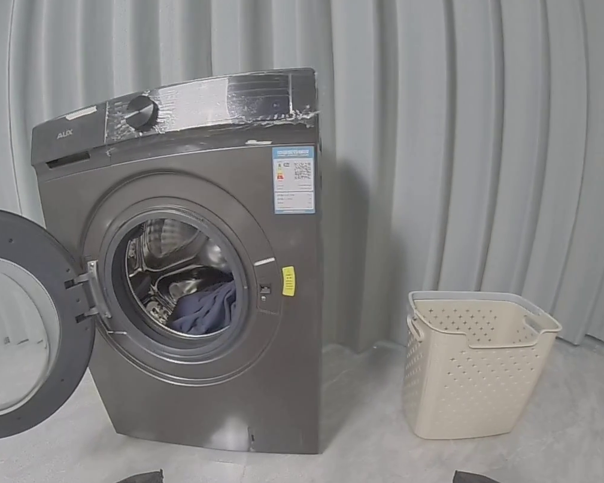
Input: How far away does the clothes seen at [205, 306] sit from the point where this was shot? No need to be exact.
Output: 74 cm
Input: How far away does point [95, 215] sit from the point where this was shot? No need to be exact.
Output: 57 cm
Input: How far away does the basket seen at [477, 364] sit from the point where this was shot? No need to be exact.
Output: 63 cm
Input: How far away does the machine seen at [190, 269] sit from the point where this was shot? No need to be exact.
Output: 87 cm
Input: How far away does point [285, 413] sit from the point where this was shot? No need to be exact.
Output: 63 cm
